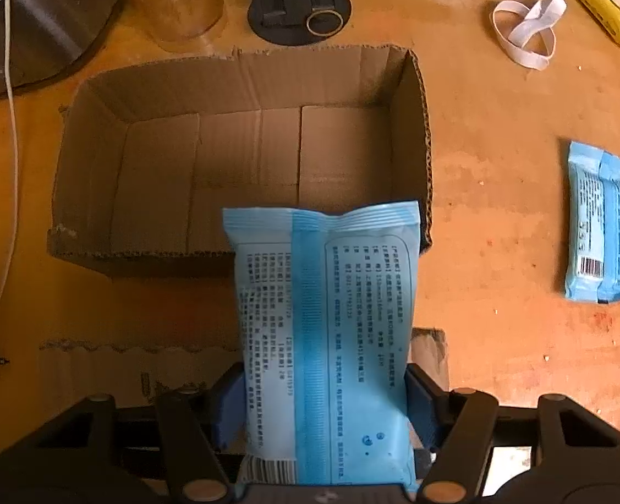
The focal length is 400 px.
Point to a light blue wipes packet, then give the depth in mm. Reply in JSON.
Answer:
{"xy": [327, 336], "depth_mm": 130}

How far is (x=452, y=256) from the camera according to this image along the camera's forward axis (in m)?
0.280

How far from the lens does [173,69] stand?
0.819 feet

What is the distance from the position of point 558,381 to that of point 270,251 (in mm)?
254

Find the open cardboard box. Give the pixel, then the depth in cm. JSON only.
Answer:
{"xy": [238, 178], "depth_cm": 29.7}

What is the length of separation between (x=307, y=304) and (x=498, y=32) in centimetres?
32.0

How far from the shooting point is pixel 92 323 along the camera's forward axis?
289mm

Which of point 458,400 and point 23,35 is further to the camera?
point 23,35

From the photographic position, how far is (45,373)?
0.640 ft

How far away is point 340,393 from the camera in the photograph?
0.126 m

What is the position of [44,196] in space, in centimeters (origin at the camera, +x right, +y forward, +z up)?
(-24.2, 31.3, 5.4)

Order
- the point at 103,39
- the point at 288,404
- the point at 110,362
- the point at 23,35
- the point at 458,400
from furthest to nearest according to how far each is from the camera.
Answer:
the point at 103,39 → the point at 23,35 → the point at 110,362 → the point at 288,404 → the point at 458,400

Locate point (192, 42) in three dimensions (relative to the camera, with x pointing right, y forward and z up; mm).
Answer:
(-106, 321, 188)

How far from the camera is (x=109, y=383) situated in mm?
193

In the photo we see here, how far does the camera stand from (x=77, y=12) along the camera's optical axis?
10.40 inches

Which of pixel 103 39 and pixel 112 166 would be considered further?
pixel 103 39

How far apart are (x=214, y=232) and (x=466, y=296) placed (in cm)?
18.7

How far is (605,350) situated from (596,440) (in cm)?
26.8

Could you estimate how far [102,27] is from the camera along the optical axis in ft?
0.984
